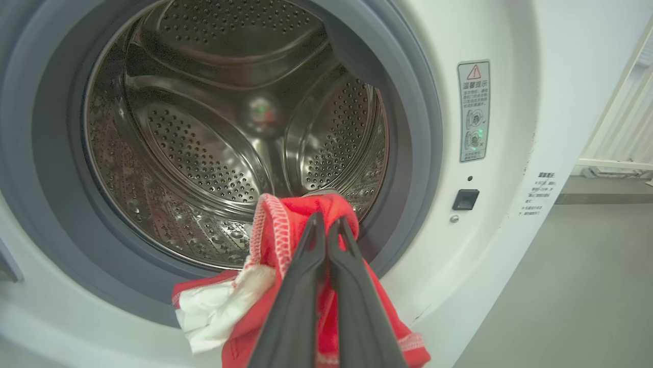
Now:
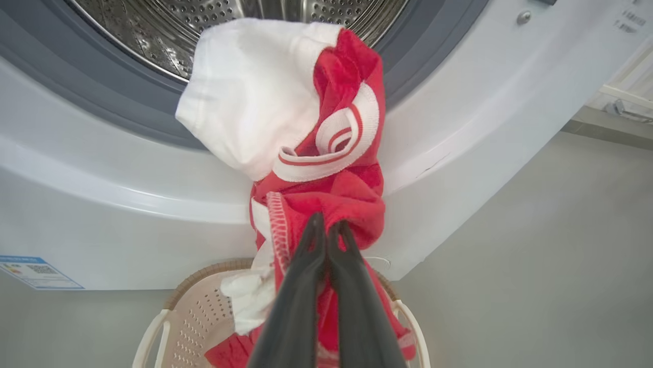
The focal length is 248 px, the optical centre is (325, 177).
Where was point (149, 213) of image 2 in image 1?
out of view
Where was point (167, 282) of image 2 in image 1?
out of view
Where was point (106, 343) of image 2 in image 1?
out of view
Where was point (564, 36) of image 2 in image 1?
[488, 224]
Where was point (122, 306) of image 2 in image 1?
out of view
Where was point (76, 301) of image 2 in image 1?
out of view
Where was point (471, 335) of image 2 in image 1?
out of view
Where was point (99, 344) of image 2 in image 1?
out of view
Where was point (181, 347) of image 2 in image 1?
out of view
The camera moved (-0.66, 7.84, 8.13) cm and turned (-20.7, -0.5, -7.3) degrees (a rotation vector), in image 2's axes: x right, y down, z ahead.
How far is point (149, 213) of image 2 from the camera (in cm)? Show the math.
Same point in image 1: out of view, so can't triangulate
Estimated depth ≈ 24.8 cm
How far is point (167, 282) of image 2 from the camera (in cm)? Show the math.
Same point in image 1: out of view, so can't triangulate
Estimated depth ≈ 36.7 cm
